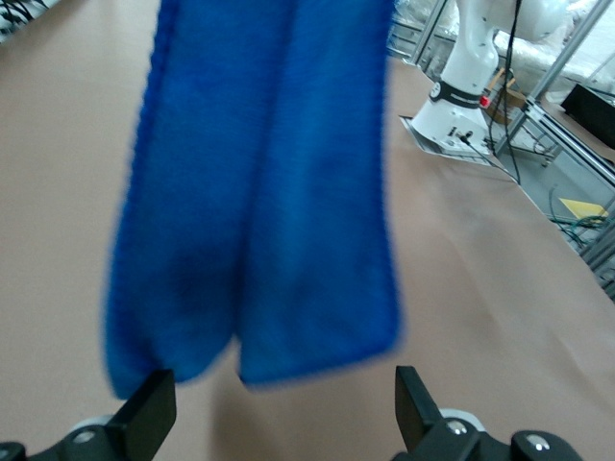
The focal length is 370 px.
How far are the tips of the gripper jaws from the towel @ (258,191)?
8.1 centimeters

